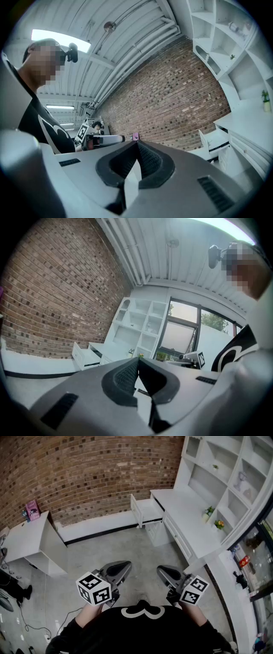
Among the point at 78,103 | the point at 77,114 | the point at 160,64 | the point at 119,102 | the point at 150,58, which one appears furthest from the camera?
the point at 77,114

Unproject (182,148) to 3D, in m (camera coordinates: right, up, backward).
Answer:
(0.829, -0.725, -0.925)

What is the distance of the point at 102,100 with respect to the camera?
2.729m

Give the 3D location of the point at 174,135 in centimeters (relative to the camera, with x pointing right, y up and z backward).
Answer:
(69.8, -49.2, -103.1)

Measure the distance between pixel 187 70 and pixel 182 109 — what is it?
0.737 metres

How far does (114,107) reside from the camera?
2.147 metres

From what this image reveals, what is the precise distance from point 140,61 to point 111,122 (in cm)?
215.3

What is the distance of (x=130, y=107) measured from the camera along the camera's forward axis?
5.583 ft

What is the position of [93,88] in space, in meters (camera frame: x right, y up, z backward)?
(-1.719, 0.789, -2.253)

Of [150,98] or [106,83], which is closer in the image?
[150,98]

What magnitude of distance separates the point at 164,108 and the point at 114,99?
164.5cm

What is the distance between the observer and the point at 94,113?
11.394 feet

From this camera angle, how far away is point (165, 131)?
3.757 feet

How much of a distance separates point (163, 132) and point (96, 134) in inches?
48.38

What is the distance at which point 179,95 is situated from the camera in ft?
3.313

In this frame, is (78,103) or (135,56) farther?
(78,103)

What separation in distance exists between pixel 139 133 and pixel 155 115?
1.989 feet

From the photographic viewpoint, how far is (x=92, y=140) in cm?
18.4

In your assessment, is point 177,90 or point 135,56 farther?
point 135,56

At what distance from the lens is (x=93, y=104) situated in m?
2.561

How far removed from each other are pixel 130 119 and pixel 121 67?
1.408 metres

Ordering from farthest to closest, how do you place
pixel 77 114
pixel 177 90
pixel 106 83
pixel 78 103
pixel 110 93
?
1. pixel 77 114
2. pixel 78 103
3. pixel 110 93
4. pixel 106 83
5. pixel 177 90

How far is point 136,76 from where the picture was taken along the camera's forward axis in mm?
1601
